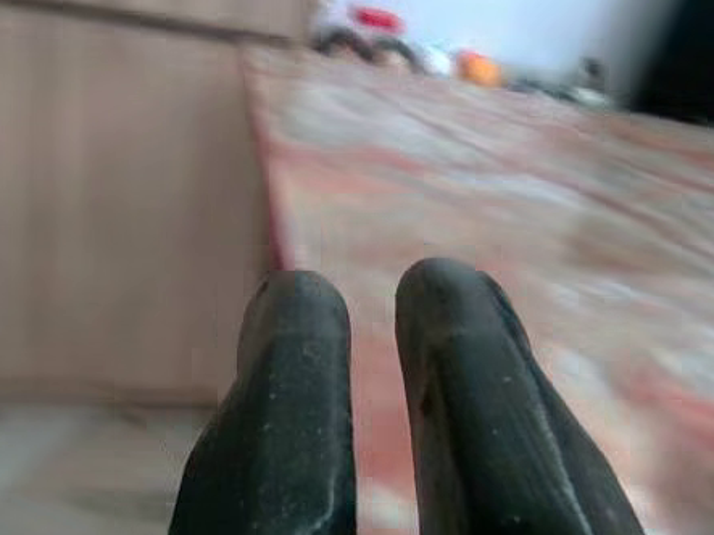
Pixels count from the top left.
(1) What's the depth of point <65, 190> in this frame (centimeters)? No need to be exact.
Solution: About 91 centimeters.
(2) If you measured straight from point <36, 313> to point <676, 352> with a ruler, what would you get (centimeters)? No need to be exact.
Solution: 96 centimeters or so.
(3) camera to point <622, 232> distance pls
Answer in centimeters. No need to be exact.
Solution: Around 44 centimeters.
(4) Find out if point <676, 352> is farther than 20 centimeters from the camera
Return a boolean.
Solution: True
